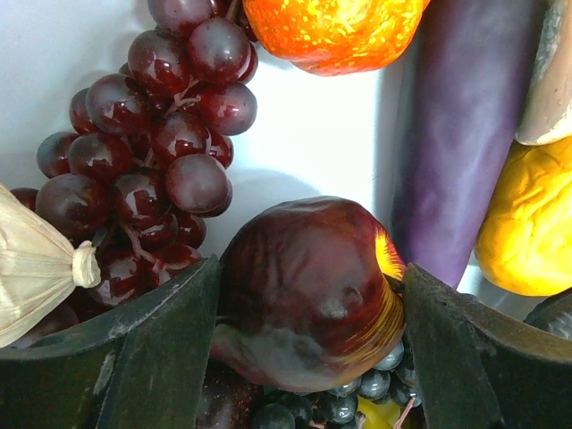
**Question:** Given the dark red apple at x=310, y=278 and the yellow fruit at x=569, y=210, return the one farther from the camera.
**Answer:** yellow fruit

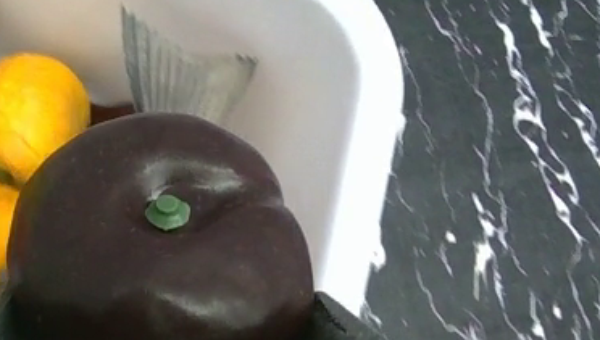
**Question:** Given the white tub at x=349, y=99 and the smooth round dark fruit at x=155, y=252, return the one farther from the camera.
**Answer:** white tub

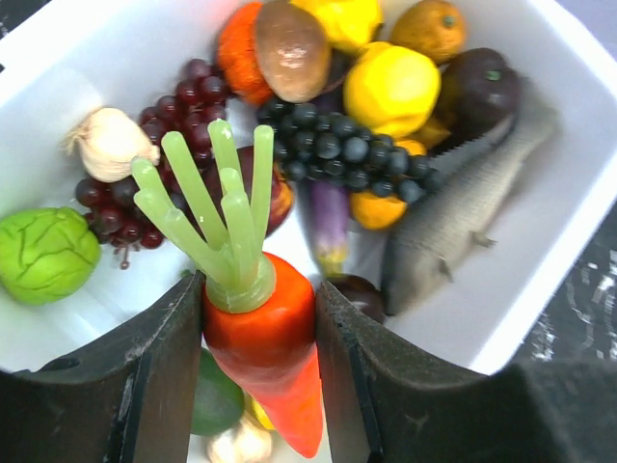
**Question:** Given the white tub at x=557, y=57 and the green cabbage at x=40, y=253, return the one farther from the camera.
**Answer:** white tub

